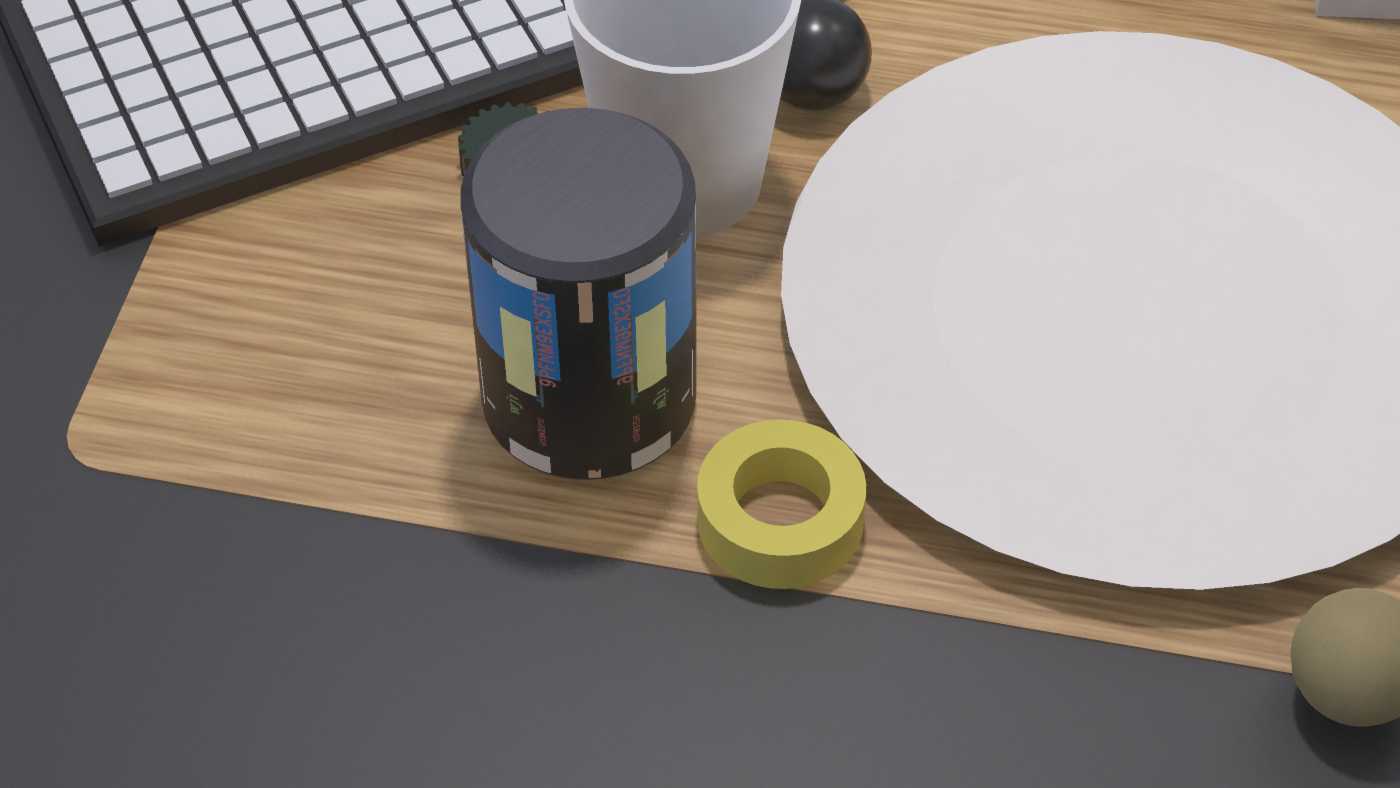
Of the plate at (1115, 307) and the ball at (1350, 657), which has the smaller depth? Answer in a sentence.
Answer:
Comparing how far the plate at (1115, 307) and the ball at (1350, 657) are from the camera, the nearer is the ball.
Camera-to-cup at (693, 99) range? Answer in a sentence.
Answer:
The camera sees the cup at (693, 99) at a depth of 881 millimetres.
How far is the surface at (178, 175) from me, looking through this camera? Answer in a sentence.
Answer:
The camera sees the surface at (178, 175) at a depth of 951 millimetres.
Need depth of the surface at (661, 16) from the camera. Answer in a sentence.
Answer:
The depth of the surface at (661, 16) is 946 millimetres.
